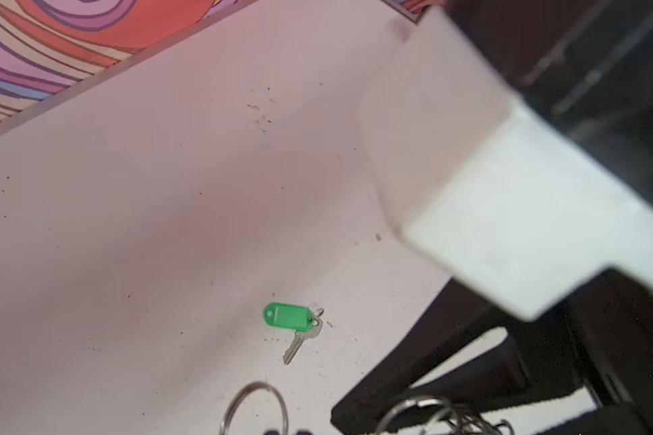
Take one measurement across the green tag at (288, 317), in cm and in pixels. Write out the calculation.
Real span ~ 4.9 cm
Edge pixels: (263, 313), (313, 321)
Span in the image = sqrt((313 - 263)**2 + (321 - 313)**2) = 51 px
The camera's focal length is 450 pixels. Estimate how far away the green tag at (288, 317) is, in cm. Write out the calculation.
Depth = focal length * real span / span in the image = 450 * 4.9 / 51 = 43.2 cm
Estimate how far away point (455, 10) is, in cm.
6.7
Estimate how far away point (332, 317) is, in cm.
45.0
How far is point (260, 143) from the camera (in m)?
0.559
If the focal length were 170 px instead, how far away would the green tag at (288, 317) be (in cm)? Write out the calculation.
Depth = focal length * real span / span in the image = 170 * 4.9 / 51 = 16.3 cm
